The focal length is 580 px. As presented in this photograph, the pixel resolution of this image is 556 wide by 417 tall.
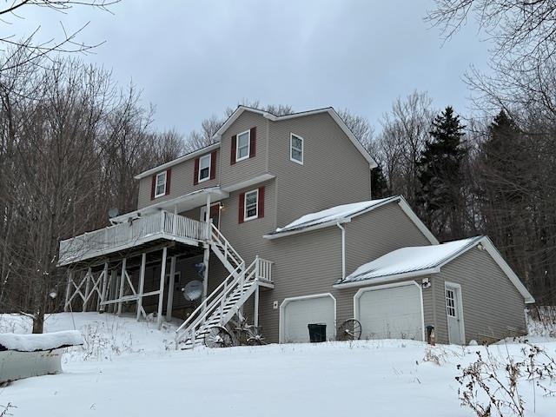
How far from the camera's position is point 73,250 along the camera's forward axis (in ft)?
63.5

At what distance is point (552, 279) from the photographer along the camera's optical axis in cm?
2695

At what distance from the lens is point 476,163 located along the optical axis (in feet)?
106

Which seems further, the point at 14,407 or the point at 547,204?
the point at 547,204

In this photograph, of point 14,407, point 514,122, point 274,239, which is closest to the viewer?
point 14,407

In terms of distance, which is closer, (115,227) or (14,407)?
(14,407)

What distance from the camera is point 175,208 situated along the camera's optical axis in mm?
23719

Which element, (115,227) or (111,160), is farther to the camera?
(111,160)

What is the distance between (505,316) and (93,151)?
14.7 meters

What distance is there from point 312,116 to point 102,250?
10.4 metres

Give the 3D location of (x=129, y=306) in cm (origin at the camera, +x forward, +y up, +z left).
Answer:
(2981, -504, 769)

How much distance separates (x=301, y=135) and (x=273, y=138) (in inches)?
64.6

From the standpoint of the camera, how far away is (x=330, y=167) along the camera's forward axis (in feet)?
82.3

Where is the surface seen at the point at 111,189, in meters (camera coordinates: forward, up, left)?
(33.72, 1.09, 9.71)

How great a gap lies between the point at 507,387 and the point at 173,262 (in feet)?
60.7

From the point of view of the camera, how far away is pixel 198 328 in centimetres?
2048

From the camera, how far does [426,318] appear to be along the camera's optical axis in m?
17.0

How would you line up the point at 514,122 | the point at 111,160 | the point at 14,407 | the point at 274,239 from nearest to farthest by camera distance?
the point at 14,407
the point at 514,122
the point at 274,239
the point at 111,160

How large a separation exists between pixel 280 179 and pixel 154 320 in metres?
7.37

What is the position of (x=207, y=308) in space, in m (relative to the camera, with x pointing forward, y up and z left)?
(19.50, -3.39, 2.39)

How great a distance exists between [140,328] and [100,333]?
1.69m

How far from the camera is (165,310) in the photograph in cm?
2633

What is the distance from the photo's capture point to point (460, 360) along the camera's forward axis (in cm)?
894
